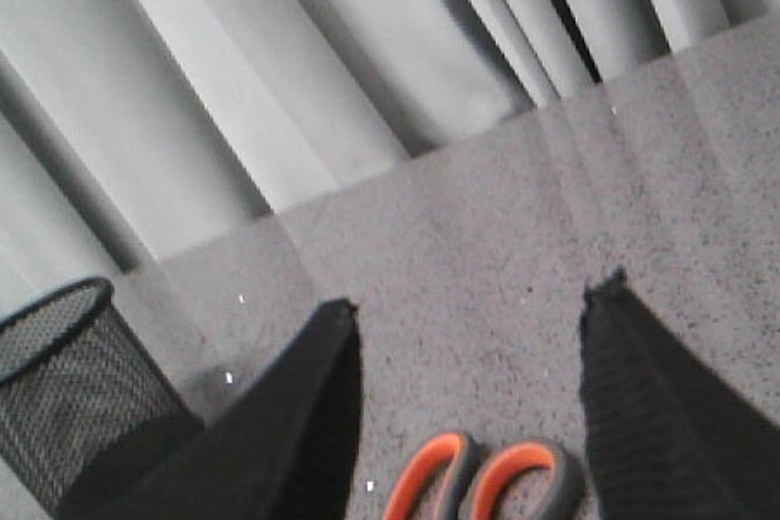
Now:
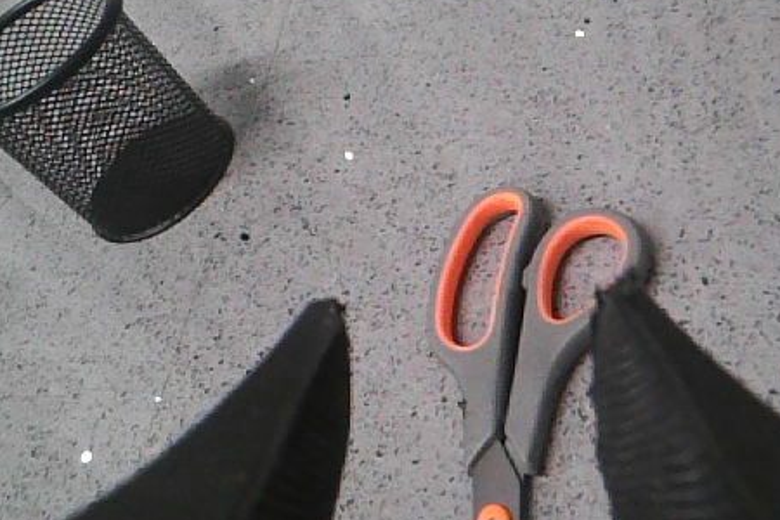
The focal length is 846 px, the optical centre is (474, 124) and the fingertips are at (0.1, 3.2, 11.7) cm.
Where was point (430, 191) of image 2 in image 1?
[382, 451]
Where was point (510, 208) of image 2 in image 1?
[452, 452]
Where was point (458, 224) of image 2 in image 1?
[401, 472]
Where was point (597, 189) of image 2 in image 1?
[534, 429]
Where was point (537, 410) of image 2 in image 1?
out of view
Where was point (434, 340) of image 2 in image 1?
out of view
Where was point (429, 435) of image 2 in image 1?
out of view
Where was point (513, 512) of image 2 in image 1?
out of view
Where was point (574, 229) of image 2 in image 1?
[509, 459]
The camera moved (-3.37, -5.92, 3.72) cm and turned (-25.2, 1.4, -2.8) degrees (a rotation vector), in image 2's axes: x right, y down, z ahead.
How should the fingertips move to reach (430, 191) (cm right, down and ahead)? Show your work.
In image 1: (382, 451)
Lens distortion: small
Without the rotation = (382, 451) rotated by (25.2, -1.4, 2.8) degrees = (361, 59)
Disparity in y = 59 - 191 = -132 px
Pixels from centre = 59 - 124 = -65 px
Depth = (focal length * move down - pixels from centre * move ahead) / disparity = (846 * (-5.92) - (-65) * 3.72) / (-132) = (-5008.32 - (-241.8)) / (-132) = -4766.52 / (-132) = 36.1 cm
Right of the camera = (x - centre x) * depth / focal length = (430 - 474) * 36.1 / 846 = -1.9 cm
Down from the camera = (y - centre y) * depth / focal length = (191 - 124) * 36.1 / 846 = 2.9 cm
From the fingertips = (right, down, depth) - fingertips = (-1.9, 2.9, 36.1) - (0.1, 3.2, 11.7) = (-2.0, -0.3, 24.4) cm
Between the fingers? no
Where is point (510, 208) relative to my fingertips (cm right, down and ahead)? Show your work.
In image 1: (452, 452)
Lens distortion: small
Without the rotation = (452, 452) rotated by (25.2, -1.4, 2.8) degrees = (427, 63)
Disparity in y = 63 - 208 = -145 px
Pixels from centre = 63 - 124 = -61 px
Depth = (focal length * move down - pixels from centre * move ahead) / disparity = (846 * (-5.92) - (-61) * 3.72) / (-145) = (-5008.32 - (-226.92)) / (-145) = -4781.4 / (-145) = 33.0 cm
Right of the camera = (x - centre x) * depth / focal length = (510 - 474) * 33.0 / 846 = 1.4 cm
Down from the camera = (y - centre y) * depth / focal length = (208 - 124) * 33.0 / 846 = 3.3 cm
From the fingertips = (right, down, depth) - fingertips = (1.4, 3.3, 33.0) - (0.1, 3.2, 11.7) = (1.3, 0.1, 21.3) cm
Between the fingers? no
